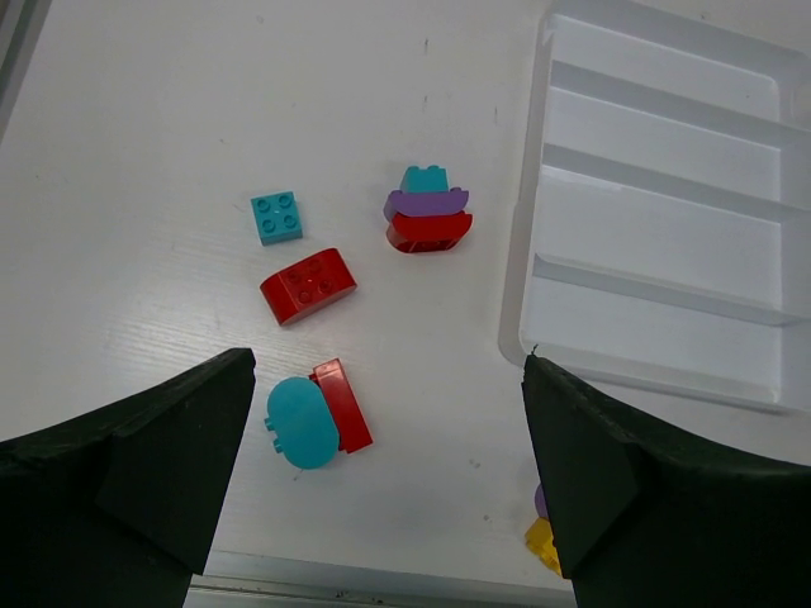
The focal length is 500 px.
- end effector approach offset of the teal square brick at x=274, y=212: 20.5 centimeters
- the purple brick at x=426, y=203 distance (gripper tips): 24.7 centimeters
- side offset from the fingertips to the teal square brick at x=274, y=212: 9.2 centimeters to the left
